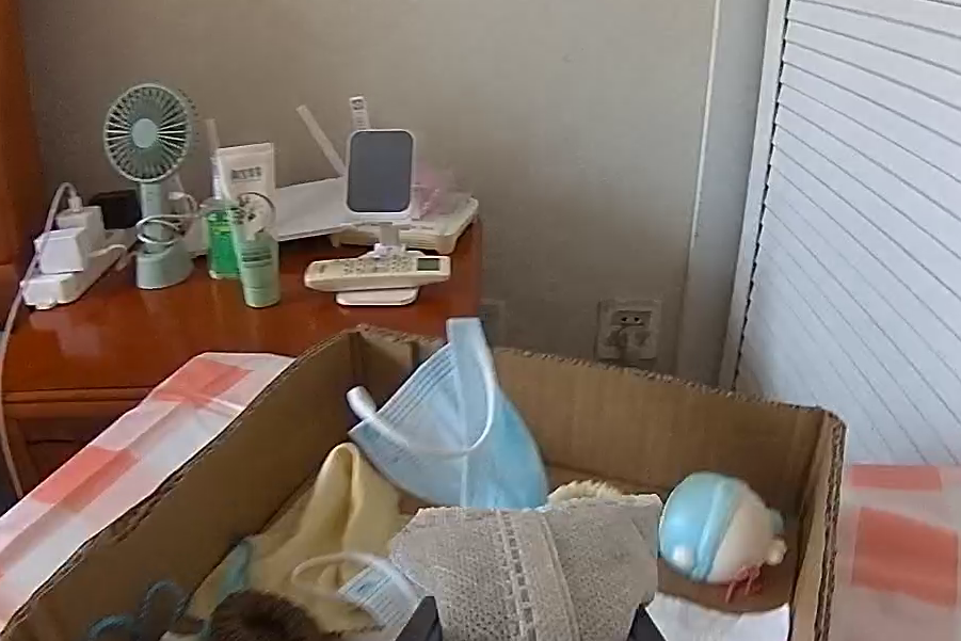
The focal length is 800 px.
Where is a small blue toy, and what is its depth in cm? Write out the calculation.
Pixel: (719, 534)
Endpoints: (673, 491), (760, 575)
Size in pixels = sqrt((760 - 673)^2 + (575 - 491)^2) = 121 px
True size ≈ 5.2 cm
Depth = focal length * true size / size in pixels = 800 * 5.2 / 121 = 34.4 cm
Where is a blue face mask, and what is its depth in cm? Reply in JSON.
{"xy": [446, 438], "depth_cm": 30.7}
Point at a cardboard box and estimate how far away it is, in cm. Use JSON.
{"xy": [629, 429], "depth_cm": 38.5}
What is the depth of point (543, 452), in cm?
40.8
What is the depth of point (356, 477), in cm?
33.8
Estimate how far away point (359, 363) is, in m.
0.414
